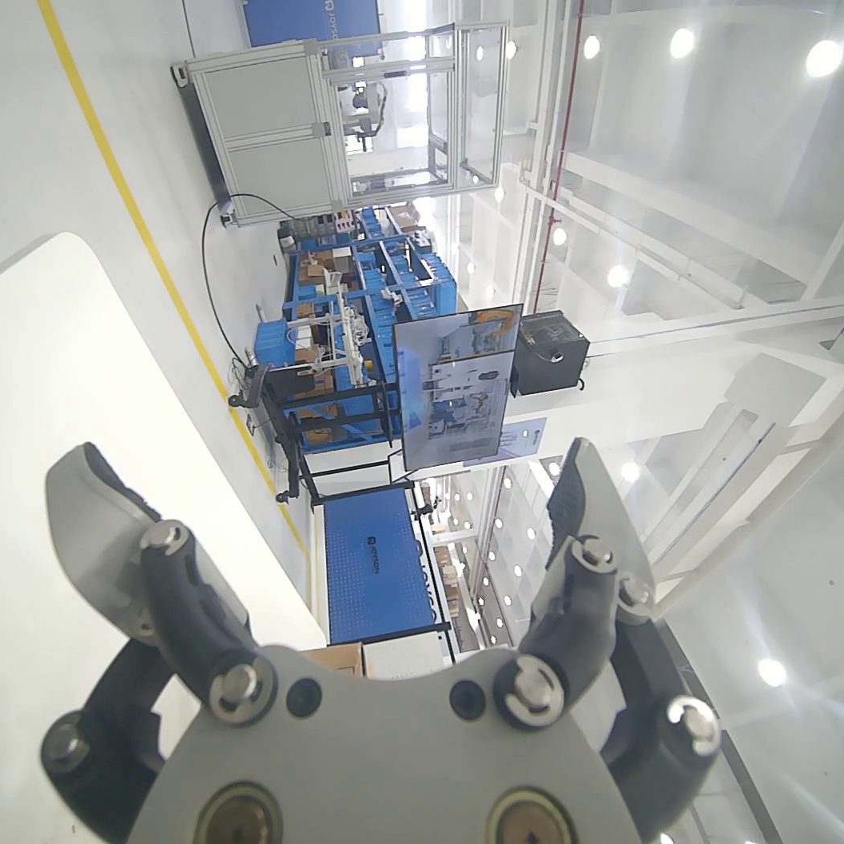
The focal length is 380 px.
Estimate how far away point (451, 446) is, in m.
3.228
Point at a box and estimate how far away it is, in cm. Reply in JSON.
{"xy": [341, 658], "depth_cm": 38.1}
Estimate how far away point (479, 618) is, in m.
5.880
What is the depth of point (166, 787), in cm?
4.8
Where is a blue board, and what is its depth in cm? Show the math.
Position in the image: (373, 561)
Opposite edges: (355, 496), (383, 635)
Size in pixels = sqrt((383 - 355)^2 + (635 - 496)^2) = 142 px
Real size ≈ 145.0 cm
Distance = focal length * real size / size in pixels = 380 * 145.0 / 142 = 388.0 cm
